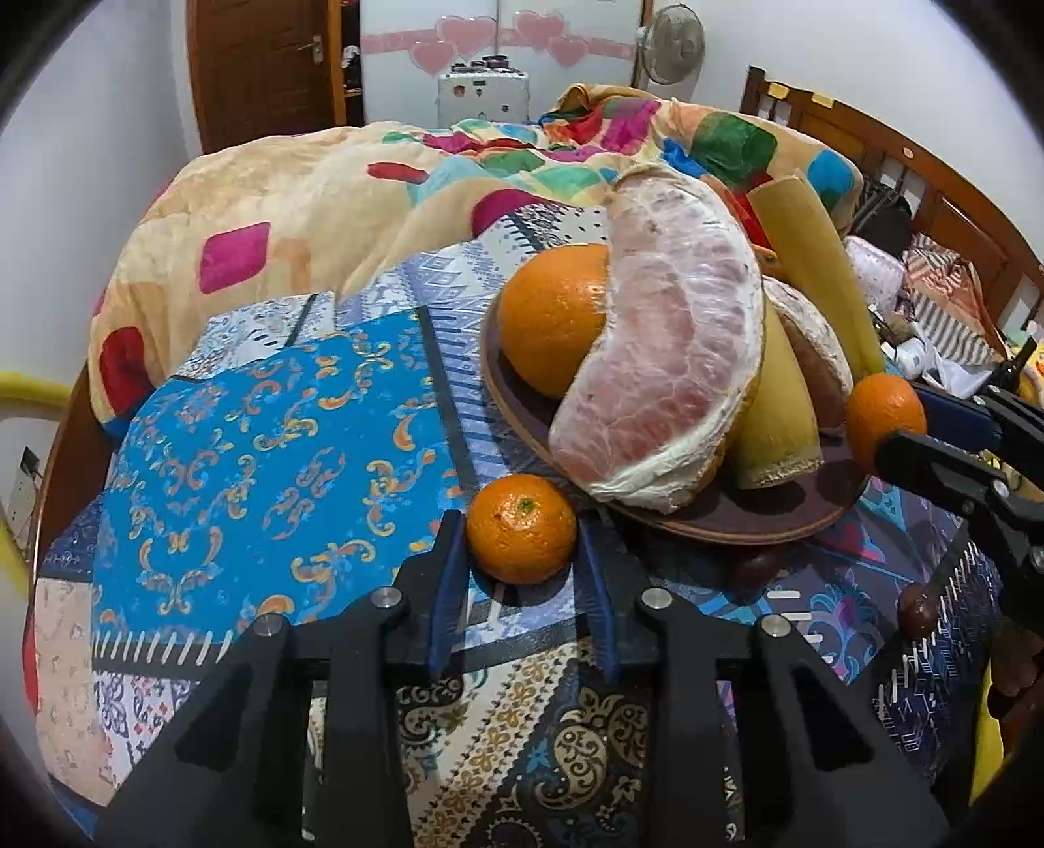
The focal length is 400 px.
**Give a pixel on a big peeled pomelo wedge, and its distance along the optical axis in centimeters. Don't guess: give "N/A" if it isn't shown.**
x=673, y=353, 10.2 cm

**How wide does the small orange at pixel x=521, y=542 measure? Don't guess: give "N/A" if it isn't shown.**
3.1 cm

**What's the range from the camera to the brown plate at pixel x=670, y=523? Don't guess: give "N/A" if it isn't shown.**
10.8 cm

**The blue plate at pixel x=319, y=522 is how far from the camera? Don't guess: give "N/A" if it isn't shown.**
N/A

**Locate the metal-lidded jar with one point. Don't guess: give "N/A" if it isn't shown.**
N/A

